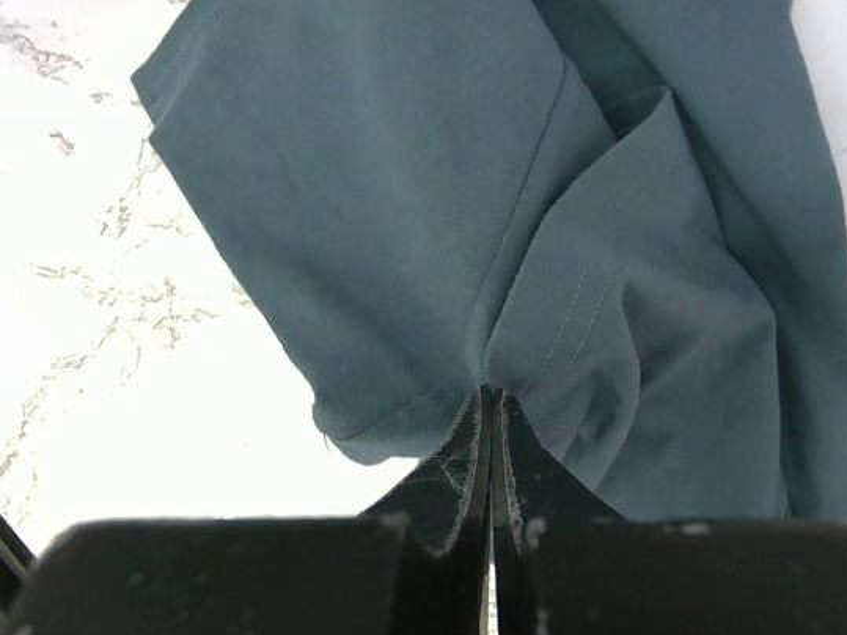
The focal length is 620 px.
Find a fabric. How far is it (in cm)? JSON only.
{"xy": [528, 172], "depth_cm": 19.9}
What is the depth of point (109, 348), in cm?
26.3
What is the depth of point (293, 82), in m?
0.228
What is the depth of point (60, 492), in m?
0.281
